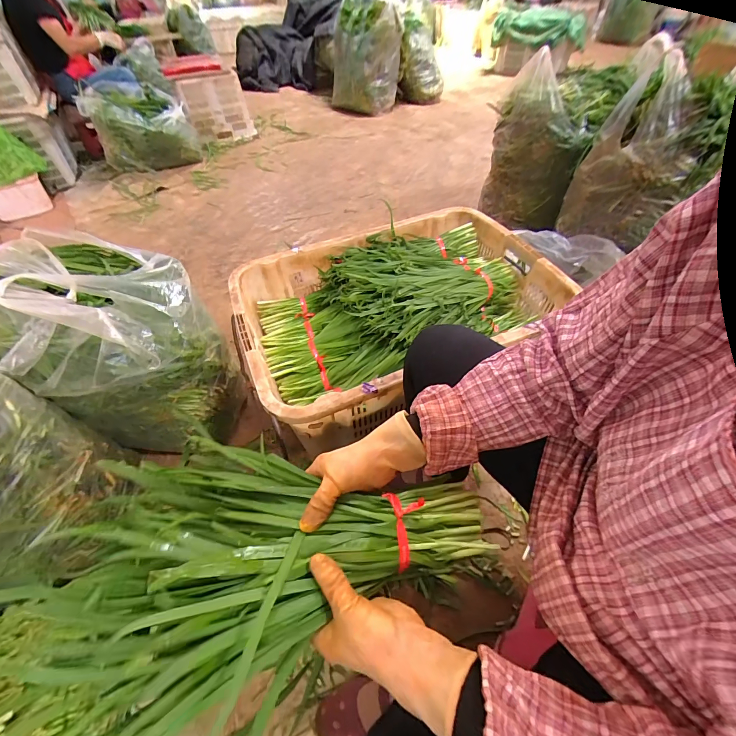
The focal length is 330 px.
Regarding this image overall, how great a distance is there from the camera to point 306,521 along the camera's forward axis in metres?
0.355

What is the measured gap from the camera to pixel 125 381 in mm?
642

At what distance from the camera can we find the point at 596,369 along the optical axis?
0.980 feet

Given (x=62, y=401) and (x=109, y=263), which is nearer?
(x=62, y=401)

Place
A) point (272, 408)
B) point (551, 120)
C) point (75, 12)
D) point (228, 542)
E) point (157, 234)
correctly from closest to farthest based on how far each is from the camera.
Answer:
point (228, 542)
point (272, 408)
point (551, 120)
point (157, 234)
point (75, 12)

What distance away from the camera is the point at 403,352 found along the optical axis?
2.148ft

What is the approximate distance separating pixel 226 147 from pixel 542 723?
8.590 feet

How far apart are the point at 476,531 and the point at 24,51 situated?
8.892ft

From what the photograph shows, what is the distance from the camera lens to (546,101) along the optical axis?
1027mm

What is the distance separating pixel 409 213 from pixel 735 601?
1.698 m

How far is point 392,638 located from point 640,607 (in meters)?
0.192

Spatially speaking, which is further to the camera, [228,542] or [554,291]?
[554,291]

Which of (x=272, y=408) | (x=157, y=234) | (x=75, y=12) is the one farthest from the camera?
(x=75, y=12)

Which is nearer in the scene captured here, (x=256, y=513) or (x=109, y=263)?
(x=256, y=513)

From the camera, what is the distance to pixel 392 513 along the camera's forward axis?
14.96 inches

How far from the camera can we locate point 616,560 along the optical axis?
26.5 centimetres

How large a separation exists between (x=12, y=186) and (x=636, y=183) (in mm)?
2405

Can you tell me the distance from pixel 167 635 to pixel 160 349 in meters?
0.507

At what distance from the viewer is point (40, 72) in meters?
1.654

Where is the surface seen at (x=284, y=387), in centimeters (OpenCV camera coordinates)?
(-17.8, 4.3, 71.4)

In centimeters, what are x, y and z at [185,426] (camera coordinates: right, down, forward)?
(-42.3, 13.6, 77.5)

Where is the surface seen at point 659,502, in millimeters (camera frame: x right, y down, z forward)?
(173, 80, 199)

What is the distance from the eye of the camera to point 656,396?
0.860 ft
